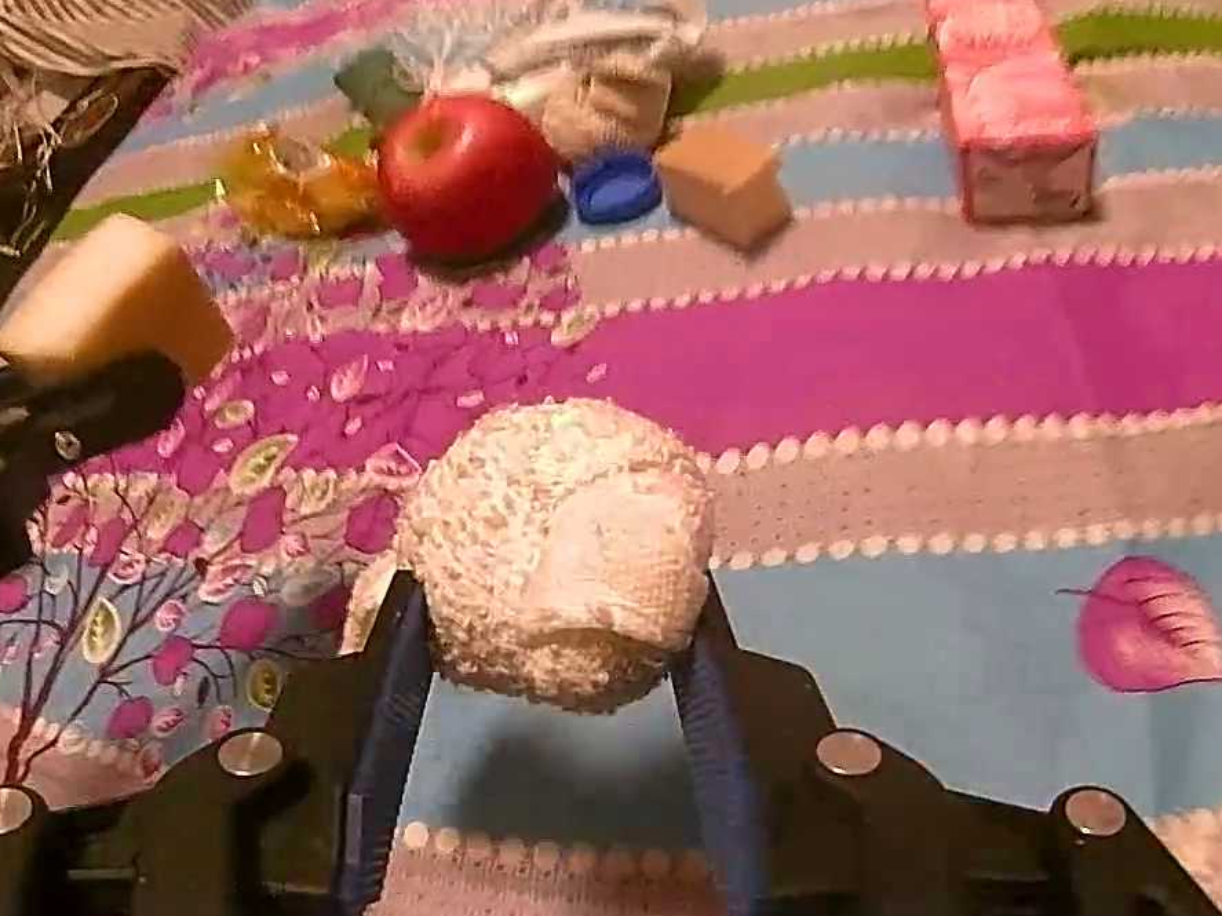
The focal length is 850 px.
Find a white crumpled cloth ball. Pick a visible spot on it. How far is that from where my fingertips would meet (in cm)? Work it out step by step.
Where the fingertips would meet: pixel (557, 613), depth ~ 12.9 cm
White crumpled cloth ball: pixel (560, 548), depth ~ 11.2 cm
Forward = object depth - fingertip depth = 11.2 - 12.9 = -1.7 cm
Right of the fingertips ~ 0.0 cm
Down from the fingertips ~ -1.4 cm
Total distance = sqrt(forward**2 + right**2 + down**2) = sqrt((-1.7)**2 + 0.0**2 + (-1.4)**2) = 2.2 cm
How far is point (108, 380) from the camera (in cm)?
16.4
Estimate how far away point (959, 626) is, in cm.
19.3
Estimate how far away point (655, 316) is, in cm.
31.2
